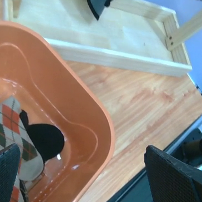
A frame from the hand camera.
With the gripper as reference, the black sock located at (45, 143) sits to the left.
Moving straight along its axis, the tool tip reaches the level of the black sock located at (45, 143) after 16.6 centimetres.
